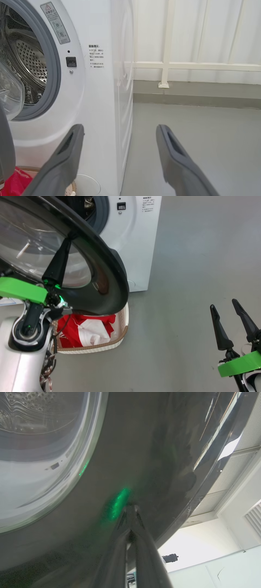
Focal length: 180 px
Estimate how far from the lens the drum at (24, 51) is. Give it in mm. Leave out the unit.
782
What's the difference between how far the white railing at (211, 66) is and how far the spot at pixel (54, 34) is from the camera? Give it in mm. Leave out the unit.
883
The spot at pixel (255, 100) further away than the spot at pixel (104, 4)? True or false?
true
